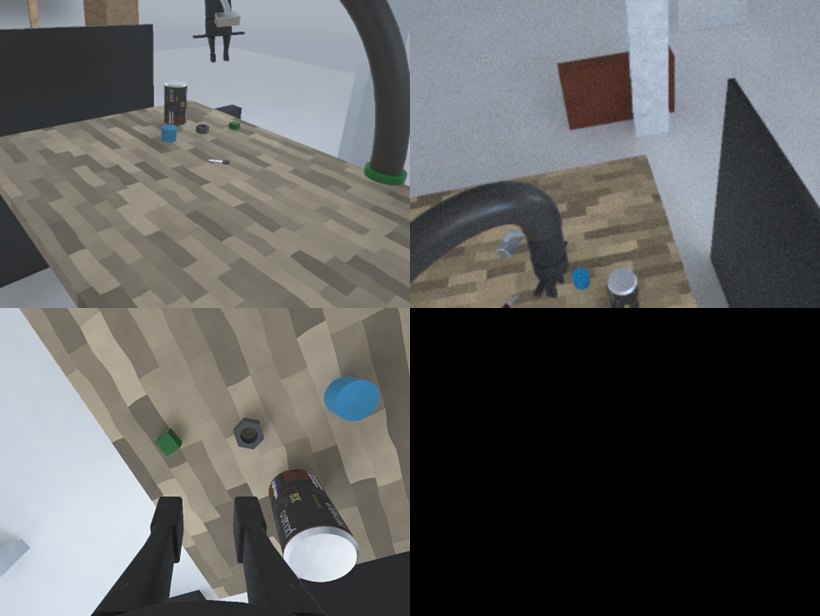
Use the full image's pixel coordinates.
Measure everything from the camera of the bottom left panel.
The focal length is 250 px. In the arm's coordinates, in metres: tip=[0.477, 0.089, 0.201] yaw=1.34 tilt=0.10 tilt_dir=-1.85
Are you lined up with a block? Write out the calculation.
Block: at (168, 442)
Where the gripper would land: (223, 412)
Offset right in the picture: about -0.067 m
Offset up in the picture: about -0.034 m
Picture right, in the arm's axes = (cos(yaw), sin(yaw)) = (cos(1.34), sin(1.34)) = (0.229, 0.973)
Picture up, in the arm's axes = (-sin(yaw), cos(yaw)) = (-0.973, 0.229)
Move = offset right * picture right + offset up * picture up = -0.067 * (0.229, 0.973) + (-0.034) * (-0.973, 0.229) = (0.018, -0.073) m
Goal = tip + move = (0.477, 0.089) + (0.018, -0.073) = (0.495, 0.016) m
Length of the move = sqrt(0.018^2 + (-0.073)^2) = 0.075 m
Lined up (within 0.02 m)? 0.075 >= 0.02, so no
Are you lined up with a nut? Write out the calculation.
Nut: at (248, 441)
Where the gripper would land: (223, 412)
Offset right in the picture: about 0.031 m
Offset up in the picture: about -0.033 m
Picture right, in the arm's axes = (cos(yaw), sin(yaw)) = (cos(1.34), sin(1.34)) = (0.229, 0.973)
Picture up, in the arm's axes = (-sin(yaw), cos(yaw)) = (-0.973, 0.229)
Move = offset right * picture right + offset up * picture up = 0.031 * (0.229, 0.973) + (-0.033) * (-0.973, 0.229) = (0.039, 0.023) m
Goal = tip + move = (0.477, 0.089) + (0.039, 0.023) = (0.516, 0.112) m
Length of the move = sqrt(0.039^2 + 0.023^2) = 0.045 m
Lined up (within 0.02 m)? 0.045 >= 0.02, so no
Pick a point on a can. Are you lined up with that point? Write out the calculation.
Can: at (310, 528)
Where the gripper would land: (223, 412)
Offset right in the picture: about 0.083 m
Offset up in the picture: about -0.072 m
Picture right, in the arm's axes = (cos(yaw), sin(yaw)) = (cos(1.34), sin(1.34)) = (0.229, 0.973)
Picture up, in the arm's axes = (-sin(yaw), cos(yaw)) = (-0.973, 0.229)
Move = offset right * picture right + offset up * picture up = 0.083 * (0.229, 0.973) + (-0.072) * (-0.973, 0.229) = (0.089, 0.064) m
Goal = tip + move = (0.477, 0.089) + (0.089, 0.064) = (0.566, 0.153) m
Length of the move = sqrt(0.089^2 + 0.064^2) = 0.110 m
Lined up (within 0.02 m)? 0.110 >= 0.02, so no
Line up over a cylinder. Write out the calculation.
Cylinder: at (352, 398)
Where the gripper would land: (223, 412)
Offset right in the picture: about 0.127 m
Offset up in the picture: about 0.026 m
Picture right, in the arm's axes = (cos(yaw), sin(yaw)) = (cos(1.34), sin(1.34)) = (0.229, 0.973)
Picture up, in the arm's axes = (-sin(yaw), cos(yaw)) = (-0.973, 0.229)
Move = offset right * picture right + offset up * picture up = 0.127 * (0.229, 0.973) + 0.026 * (-0.973, 0.229) = (0.004, 0.130) m
Goal = tip + move = (0.477, 0.089) + (0.004, 0.130) = (0.481, 0.219) m
Length of the move = sqrt(0.004^2 + 0.130^2) = 0.130 m
Already lined up (within 0.02 m)? 0.130 >= 0.02, so no
